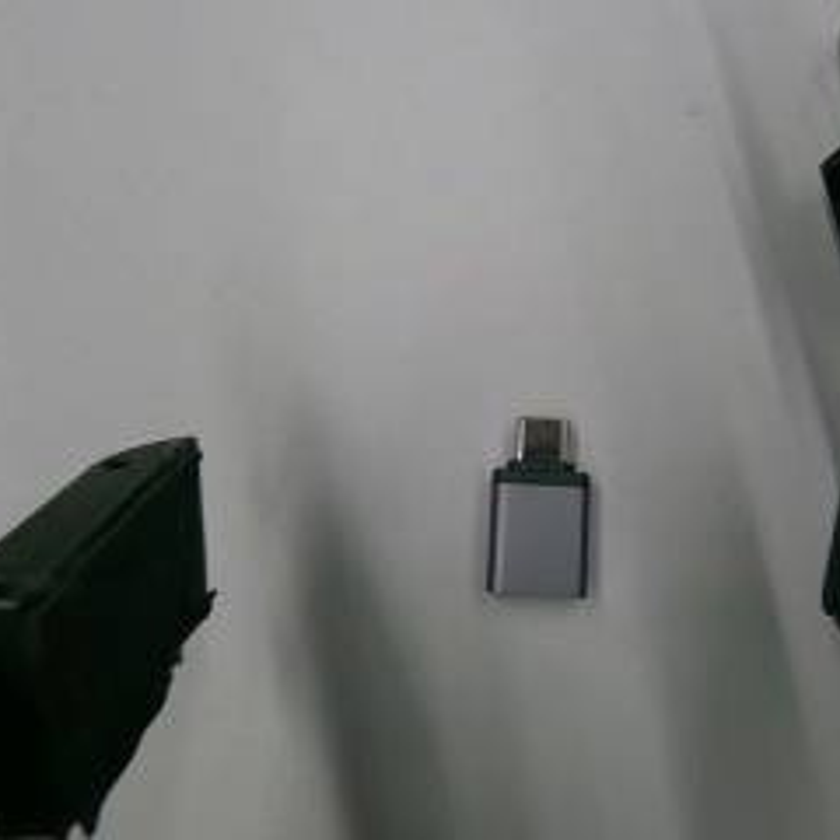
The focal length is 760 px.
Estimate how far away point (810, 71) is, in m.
0.128
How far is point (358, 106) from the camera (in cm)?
13.1
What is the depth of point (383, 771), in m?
0.113
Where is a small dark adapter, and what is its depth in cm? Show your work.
Position in the image: (540, 488)
Endpoints: (536, 593), (542, 421)
Span in the image = sqrt((542 - 536)**2 + (593 - 421)**2) = 172 px
Physical span ~ 2.6 cm
Distance from the camera = focal length * physical span / span in the image = 760 * 2.6 / 172 = 11.5 cm
